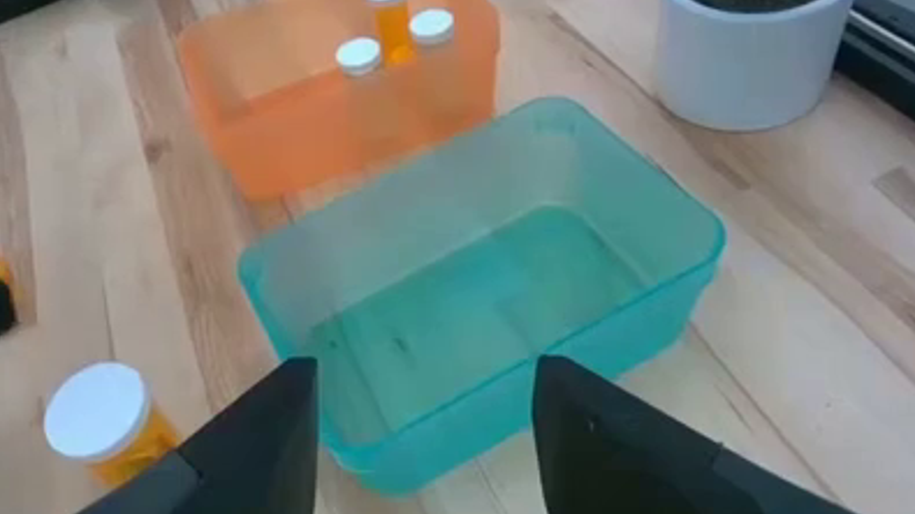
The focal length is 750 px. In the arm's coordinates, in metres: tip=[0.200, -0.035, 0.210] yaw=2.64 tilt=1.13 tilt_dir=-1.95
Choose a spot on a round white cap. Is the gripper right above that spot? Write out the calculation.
Round white cap: at (98, 408)
Spot straight below the gripper: below the image
Gap right in the image ≈ -0.158 m
Gap up in the image ≈ 0.111 m
Image right, in the arm's axes = (cos(yaw), sin(yaw)) = (cos(2.64), sin(2.64)) = (-0.877, 0.481)
Image up, in the arm's axes = (-sin(yaw), cos(yaw)) = (-0.481, -0.877)
Move = gap right * image right + gap up * image up = -0.158 * (-0.877, 0.481) + 0.111 * (-0.481, -0.877) = (0.085, -0.173) m
New position = tip + move = (0.200, -0.035) + (0.085, -0.173) = (0.285, -0.208) m
Length of the move = sqrt(0.085^2 + (-0.173)^2) = 0.193 m
Lined up (within 0.02 m)? 0.193 >= 0.02, so no
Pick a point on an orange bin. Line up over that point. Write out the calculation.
Orange bin: at (304, 126)
Spot straight below the gripper: below the image
Gap right in the image ≈ -0.080 m
Gap up in the image ≈ 0.303 m
Image right, in the arm's axes = (cos(yaw), sin(yaw)) = (cos(2.64), sin(2.64)) = (-0.877, 0.481)
Image up, in the arm's axes = (-sin(yaw), cos(yaw)) = (-0.481, -0.877)
Move = gap right * image right + gap up * image up = -0.080 * (-0.877, 0.481) + 0.303 * (-0.481, -0.877) = (-0.076, -0.304) m
New position = tip + move = (0.200, -0.035) + (-0.076, -0.304) = (0.124, -0.339) m
Length of the move = sqrt((-0.076)^2 + (-0.304)^2) = 0.313 m
Lined up before the move (within 0.02 m)? 0.313 >= 0.02, so no
